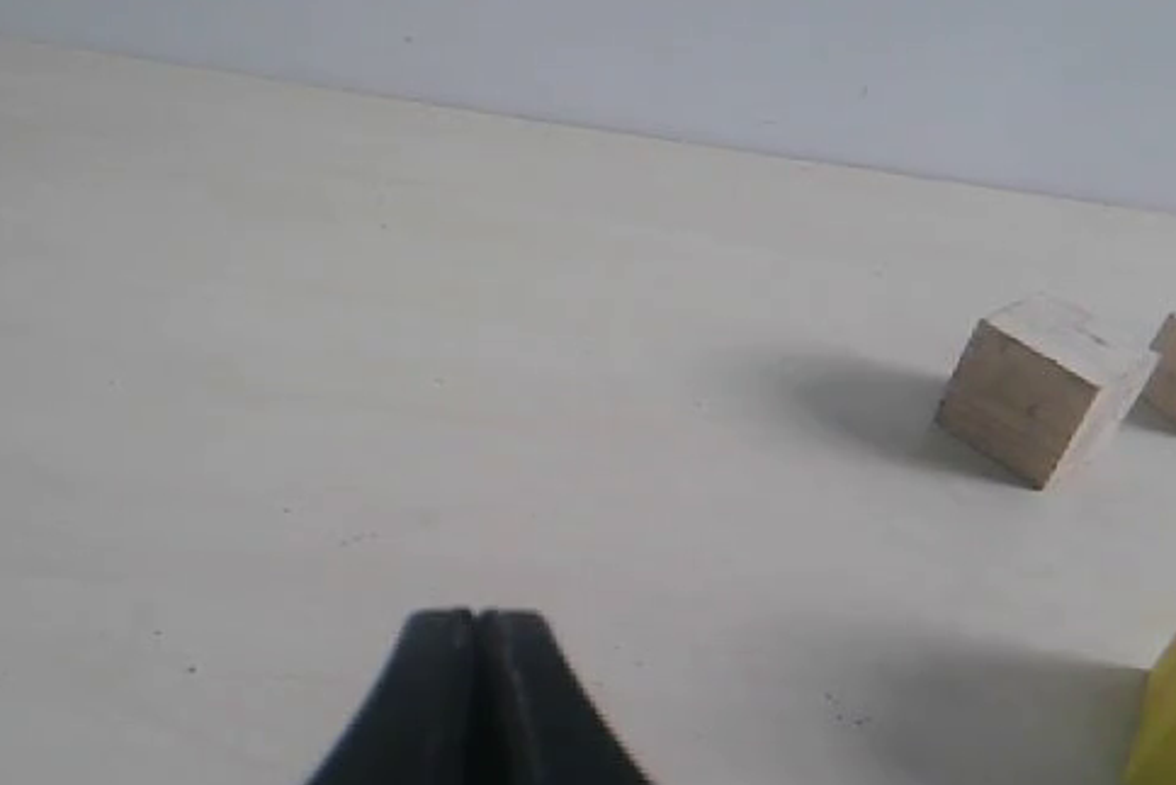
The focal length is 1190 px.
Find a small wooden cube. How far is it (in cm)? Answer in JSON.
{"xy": [1043, 387], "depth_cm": 44.5}
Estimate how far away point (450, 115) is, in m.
0.66
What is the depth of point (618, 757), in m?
0.09
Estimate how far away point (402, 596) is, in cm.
36.3
